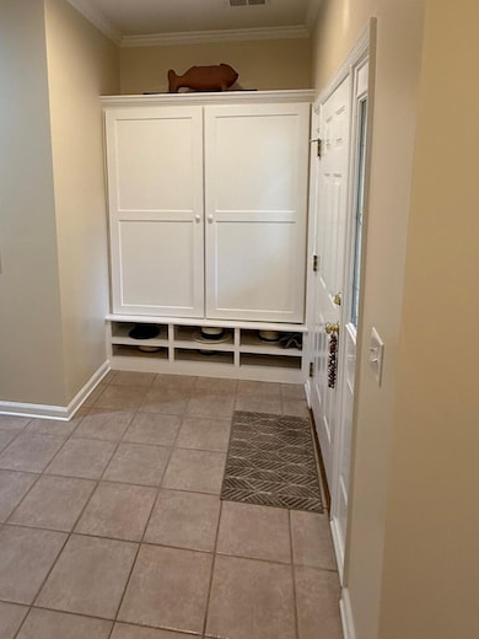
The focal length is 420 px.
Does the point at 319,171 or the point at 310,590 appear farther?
the point at 319,171

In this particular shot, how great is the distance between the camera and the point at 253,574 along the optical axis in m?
1.90

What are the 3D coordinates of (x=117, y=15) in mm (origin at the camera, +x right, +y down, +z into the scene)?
(-875, -2193, 2589)

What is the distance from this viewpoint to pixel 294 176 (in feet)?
9.53

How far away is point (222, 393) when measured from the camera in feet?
10.5

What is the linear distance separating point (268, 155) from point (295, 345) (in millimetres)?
1449

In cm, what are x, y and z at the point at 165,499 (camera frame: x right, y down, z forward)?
(-38, 84, 223)

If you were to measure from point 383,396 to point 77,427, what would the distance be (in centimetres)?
214

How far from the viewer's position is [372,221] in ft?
4.15

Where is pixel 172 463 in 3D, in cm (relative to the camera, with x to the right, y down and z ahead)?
(-38, 75, 248)

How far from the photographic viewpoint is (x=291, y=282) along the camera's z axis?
10.3ft

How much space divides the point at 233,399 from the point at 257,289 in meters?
0.80

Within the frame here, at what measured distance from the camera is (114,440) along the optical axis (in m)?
2.64

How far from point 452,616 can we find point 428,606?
5 cm

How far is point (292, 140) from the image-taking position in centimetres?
282

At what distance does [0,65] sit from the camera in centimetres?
206

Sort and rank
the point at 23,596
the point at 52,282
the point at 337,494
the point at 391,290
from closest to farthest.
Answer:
the point at 391,290
the point at 23,596
the point at 337,494
the point at 52,282

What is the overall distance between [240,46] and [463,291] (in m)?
3.05

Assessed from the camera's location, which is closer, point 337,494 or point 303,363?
point 337,494

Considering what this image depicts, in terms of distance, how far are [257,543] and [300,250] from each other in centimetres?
182

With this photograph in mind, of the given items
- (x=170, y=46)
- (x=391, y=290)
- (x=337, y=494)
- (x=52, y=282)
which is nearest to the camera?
(x=391, y=290)

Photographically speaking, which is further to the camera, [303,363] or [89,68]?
[303,363]

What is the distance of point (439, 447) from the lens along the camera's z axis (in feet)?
3.43
